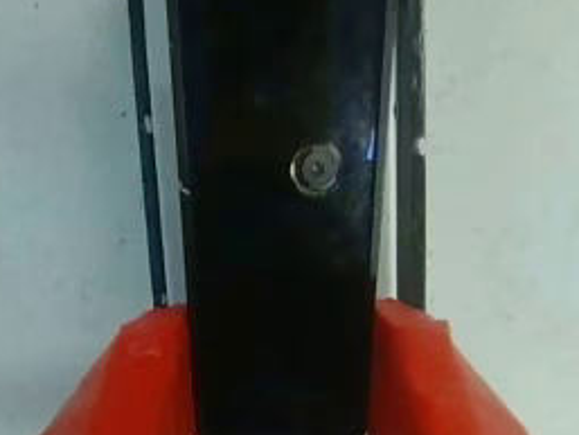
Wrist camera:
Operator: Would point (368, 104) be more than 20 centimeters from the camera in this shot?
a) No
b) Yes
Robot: a
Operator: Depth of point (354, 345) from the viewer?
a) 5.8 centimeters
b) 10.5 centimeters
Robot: b
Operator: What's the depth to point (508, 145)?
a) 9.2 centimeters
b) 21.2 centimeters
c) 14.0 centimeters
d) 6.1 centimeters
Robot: c
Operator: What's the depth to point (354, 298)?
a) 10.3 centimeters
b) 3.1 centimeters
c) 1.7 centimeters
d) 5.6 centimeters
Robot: a
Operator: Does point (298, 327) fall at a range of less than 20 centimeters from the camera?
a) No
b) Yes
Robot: b
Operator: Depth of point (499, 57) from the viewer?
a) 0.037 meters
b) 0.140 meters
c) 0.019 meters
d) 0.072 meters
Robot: b
